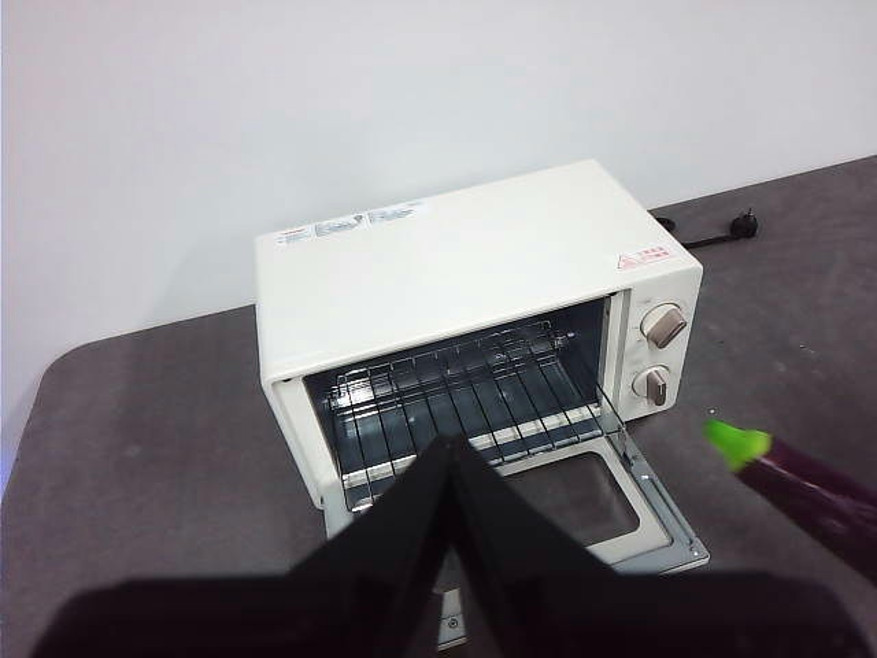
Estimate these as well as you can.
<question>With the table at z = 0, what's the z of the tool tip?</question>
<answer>The drop is 41.8 cm.</answer>
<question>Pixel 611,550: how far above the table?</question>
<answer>Its height is 4.4 cm.</answer>
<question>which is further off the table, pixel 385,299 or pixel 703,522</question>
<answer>It's pixel 385,299.</answer>
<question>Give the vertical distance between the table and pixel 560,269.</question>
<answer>It's 20.7 cm up.</answer>
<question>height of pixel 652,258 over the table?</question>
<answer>Its height is 20.7 cm.</answer>
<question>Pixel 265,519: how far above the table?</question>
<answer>Its height is 0.0 cm.</answer>
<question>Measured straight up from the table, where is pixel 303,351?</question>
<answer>Its height is 20.7 cm.</answer>
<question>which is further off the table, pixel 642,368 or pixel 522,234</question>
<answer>It's pixel 522,234.</answer>
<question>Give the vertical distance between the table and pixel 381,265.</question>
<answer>It's 20.7 cm up.</answer>
